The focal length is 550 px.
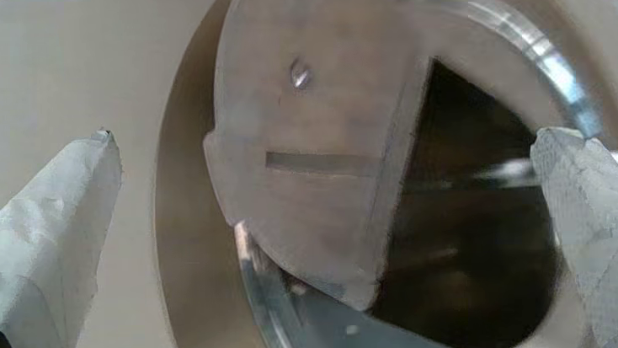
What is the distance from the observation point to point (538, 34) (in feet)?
1.06

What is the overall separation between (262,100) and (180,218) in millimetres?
56

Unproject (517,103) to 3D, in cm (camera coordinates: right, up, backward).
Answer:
(11.6, 4.0, -31.2)

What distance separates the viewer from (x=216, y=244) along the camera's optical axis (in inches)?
8.36

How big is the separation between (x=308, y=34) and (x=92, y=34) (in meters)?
0.08

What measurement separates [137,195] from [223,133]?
5.2 cm

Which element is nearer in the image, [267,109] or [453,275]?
[267,109]

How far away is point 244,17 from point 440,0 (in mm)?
148

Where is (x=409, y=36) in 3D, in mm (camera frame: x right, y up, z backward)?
(48, 66, -266)

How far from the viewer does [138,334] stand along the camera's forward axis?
0.19 m

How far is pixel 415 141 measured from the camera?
0.27 m

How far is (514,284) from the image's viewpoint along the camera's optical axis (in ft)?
0.94

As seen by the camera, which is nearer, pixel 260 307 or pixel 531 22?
pixel 260 307

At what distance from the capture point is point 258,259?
0.713ft

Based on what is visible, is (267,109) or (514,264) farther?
(514,264)

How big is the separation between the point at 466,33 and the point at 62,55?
0.677ft

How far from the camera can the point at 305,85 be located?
0.680 ft

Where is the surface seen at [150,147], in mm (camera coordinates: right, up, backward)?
(-61, 10, -208)

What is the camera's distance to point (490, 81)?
30.4 centimetres

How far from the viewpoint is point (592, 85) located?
0.34 m

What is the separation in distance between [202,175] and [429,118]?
0.400 feet
